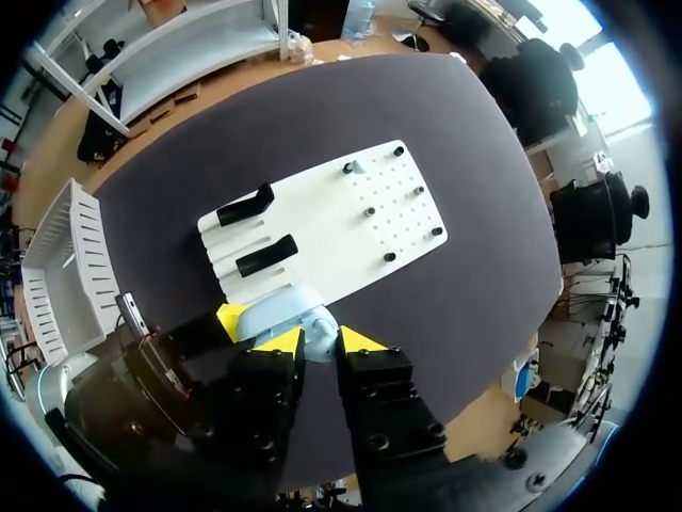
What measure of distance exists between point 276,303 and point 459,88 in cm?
53.1

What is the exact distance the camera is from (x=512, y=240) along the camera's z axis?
31.8cm

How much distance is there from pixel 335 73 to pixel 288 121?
13.2 centimetres

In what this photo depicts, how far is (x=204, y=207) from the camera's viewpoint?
0.835 feet

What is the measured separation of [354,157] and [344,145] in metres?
0.025

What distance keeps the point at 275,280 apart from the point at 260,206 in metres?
0.085

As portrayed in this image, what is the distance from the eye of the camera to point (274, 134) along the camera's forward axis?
0.271m

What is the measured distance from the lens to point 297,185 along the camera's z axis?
0.865 feet

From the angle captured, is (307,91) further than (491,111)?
No

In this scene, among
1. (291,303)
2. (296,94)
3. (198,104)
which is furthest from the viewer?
(198,104)

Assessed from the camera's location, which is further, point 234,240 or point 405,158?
point 405,158

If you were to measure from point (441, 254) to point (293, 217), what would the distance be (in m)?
0.209

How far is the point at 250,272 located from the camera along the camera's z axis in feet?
0.760

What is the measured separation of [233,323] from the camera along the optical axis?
0.380 ft

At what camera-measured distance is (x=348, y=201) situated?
27.1 cm

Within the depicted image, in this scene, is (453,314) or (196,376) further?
(453,314)

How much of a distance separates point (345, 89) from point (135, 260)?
40.8 cm

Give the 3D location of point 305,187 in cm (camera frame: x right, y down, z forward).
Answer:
(-2.7, -7.4, 26.5)

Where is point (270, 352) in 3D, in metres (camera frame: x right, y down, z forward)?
(-0.024, 0.043, 0.084)

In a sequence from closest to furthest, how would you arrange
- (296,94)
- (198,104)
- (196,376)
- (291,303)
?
(291,303), (196,376), (296,94), (198,104)

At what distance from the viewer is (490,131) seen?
0.330 meters

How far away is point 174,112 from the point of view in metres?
0.944

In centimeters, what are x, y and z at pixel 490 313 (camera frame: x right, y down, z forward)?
(28.1, 11.1, 30.4)
